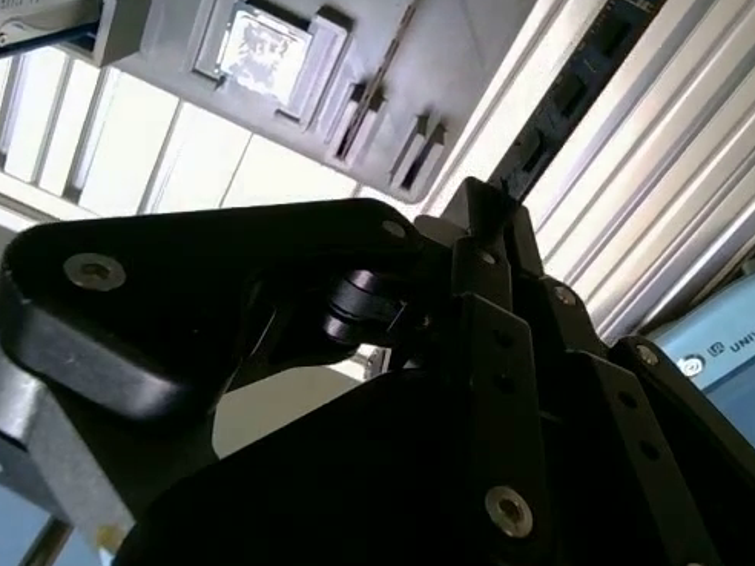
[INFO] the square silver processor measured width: 1.5 inches
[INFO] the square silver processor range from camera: 11.2 inches
